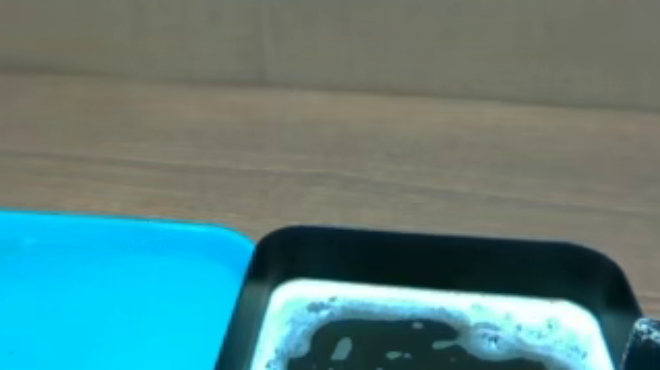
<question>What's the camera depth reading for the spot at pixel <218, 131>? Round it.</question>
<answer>0.57 meters from the camera.</answer>
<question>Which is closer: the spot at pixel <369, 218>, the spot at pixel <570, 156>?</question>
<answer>I'd say the spot at pixel <369, 218>.</answer>
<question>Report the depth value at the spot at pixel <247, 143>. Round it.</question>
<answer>Estimated at 0.55 meters.</answer>
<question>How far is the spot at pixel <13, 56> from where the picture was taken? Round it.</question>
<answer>Somewhere near 0.69 meters.</answer>
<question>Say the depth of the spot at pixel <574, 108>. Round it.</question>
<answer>I'd estimate 0.61 meters.</answer>
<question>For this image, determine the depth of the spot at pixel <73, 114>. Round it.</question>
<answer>0.60 meters from the camera.</answer>
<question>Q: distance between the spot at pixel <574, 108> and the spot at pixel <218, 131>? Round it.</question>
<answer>Best guess: 0.32 meters.</answer>
